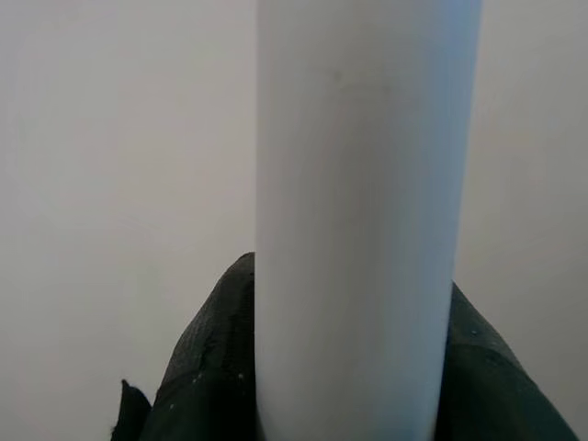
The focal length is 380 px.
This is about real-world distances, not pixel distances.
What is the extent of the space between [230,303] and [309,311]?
0.069 feet

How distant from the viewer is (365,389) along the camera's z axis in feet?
0.183

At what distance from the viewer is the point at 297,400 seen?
57 millimetres

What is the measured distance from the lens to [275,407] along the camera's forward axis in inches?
2.33

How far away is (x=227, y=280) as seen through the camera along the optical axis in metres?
0.079

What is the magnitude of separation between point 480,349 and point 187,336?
0.163ft

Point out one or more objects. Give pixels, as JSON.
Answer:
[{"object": "white round plastic table leg", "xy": [358, 231]}]

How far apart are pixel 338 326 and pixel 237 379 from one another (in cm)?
1.9

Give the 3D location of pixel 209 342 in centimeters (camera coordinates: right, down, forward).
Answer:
(-1.5, 2.1, 6.3)

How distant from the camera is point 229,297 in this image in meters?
0.073

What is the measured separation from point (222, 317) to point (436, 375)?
0.038 m

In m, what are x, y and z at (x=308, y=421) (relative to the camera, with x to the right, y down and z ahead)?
(0.002, 0.031, 0.057)

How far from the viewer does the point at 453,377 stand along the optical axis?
0.060m

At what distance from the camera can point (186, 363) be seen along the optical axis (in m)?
0.060

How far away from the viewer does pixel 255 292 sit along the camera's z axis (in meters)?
0.063
